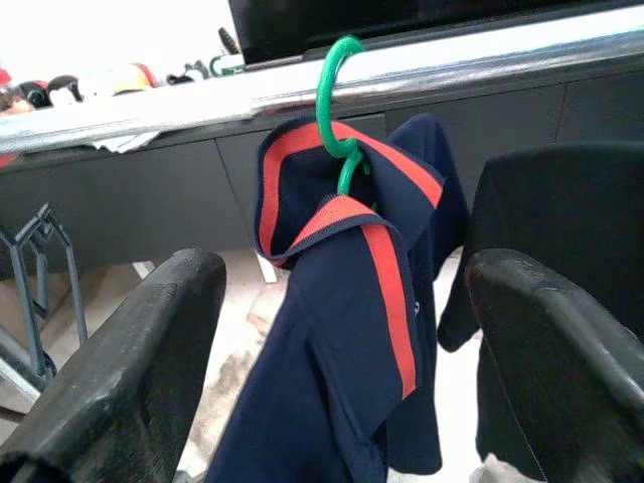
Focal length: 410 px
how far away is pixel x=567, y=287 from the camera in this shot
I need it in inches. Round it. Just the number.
3
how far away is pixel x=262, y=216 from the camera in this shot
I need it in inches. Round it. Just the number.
8
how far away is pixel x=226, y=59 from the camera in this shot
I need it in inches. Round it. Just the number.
41
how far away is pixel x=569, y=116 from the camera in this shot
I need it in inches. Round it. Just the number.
31
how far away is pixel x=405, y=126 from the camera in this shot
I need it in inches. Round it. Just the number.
12
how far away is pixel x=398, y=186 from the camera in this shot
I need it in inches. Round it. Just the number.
7
